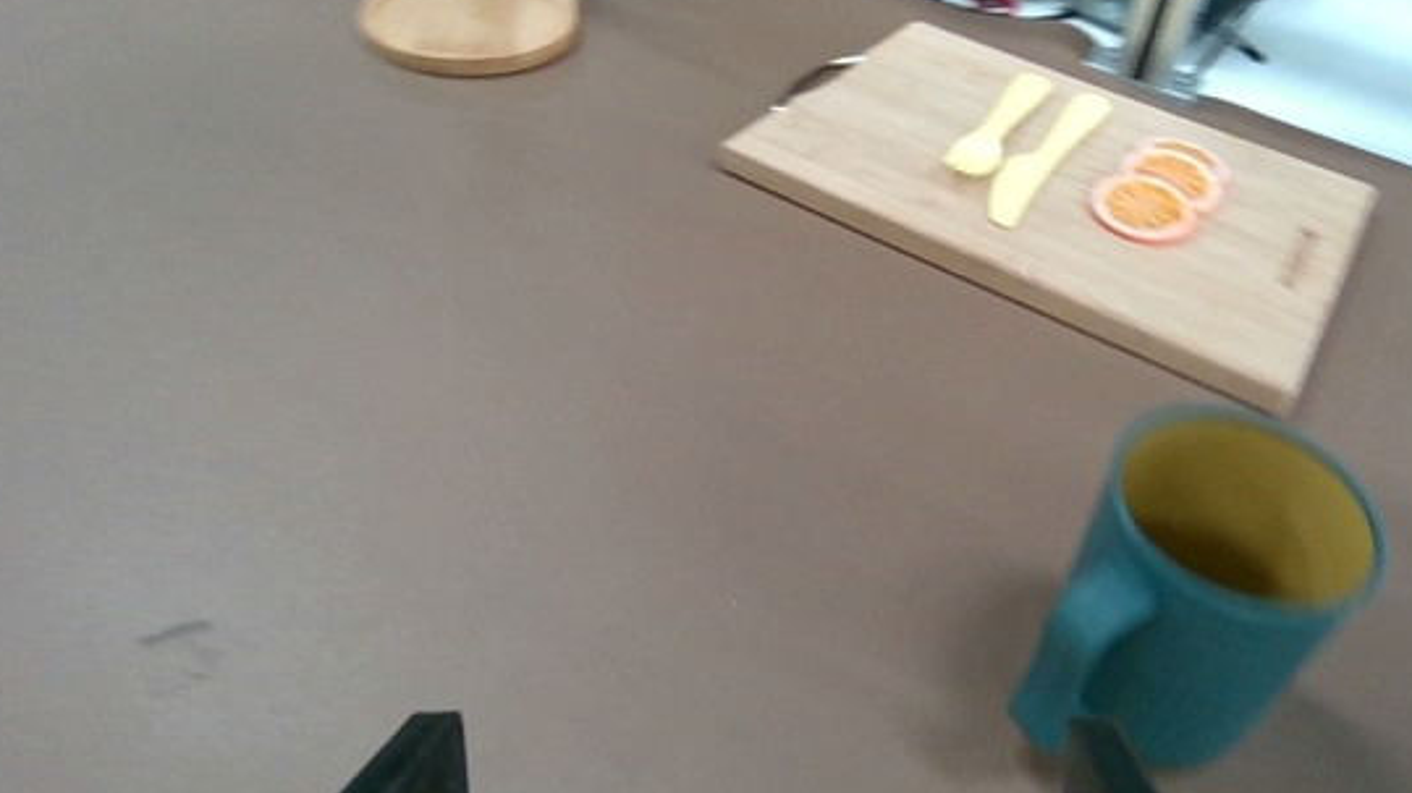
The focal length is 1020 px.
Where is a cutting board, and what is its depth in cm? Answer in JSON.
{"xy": [1224, 307], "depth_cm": 51.6}
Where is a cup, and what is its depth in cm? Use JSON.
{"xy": [1229, 550], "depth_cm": 34.3}
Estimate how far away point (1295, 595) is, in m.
0.322
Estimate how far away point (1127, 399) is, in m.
0.480
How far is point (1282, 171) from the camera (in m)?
0.628
